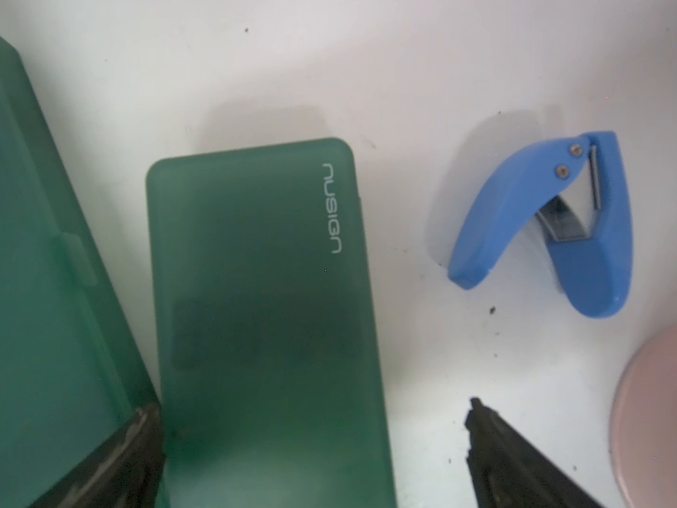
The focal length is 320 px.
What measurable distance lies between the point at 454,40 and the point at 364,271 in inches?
4.00

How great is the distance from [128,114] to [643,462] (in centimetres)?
23.0

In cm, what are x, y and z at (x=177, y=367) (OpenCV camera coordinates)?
(-5.1, 3.3, 9.8)

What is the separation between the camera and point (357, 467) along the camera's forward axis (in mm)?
103

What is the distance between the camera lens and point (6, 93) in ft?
0.314

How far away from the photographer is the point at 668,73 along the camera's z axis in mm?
145

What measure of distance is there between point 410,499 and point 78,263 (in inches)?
5.64

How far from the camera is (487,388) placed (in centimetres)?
13.2

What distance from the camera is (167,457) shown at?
96 millimetres

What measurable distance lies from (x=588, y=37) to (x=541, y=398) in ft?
0.458

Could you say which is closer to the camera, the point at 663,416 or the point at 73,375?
the point at 73,375

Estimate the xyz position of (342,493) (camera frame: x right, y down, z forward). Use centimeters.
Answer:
(0.1, 6.9, 10.2)

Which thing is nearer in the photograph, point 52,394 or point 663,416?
point 52,394

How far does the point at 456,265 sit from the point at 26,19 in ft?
0.644

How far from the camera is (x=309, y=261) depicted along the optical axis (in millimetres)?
103

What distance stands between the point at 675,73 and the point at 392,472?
7.37 inches

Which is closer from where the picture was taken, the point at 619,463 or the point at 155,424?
the point at 155,424

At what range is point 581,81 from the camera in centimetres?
14.1

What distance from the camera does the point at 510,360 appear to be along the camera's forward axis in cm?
13.4

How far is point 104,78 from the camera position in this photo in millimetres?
119

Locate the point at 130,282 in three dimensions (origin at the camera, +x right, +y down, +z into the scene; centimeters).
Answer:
(-8.2, 1.0, 11.7)
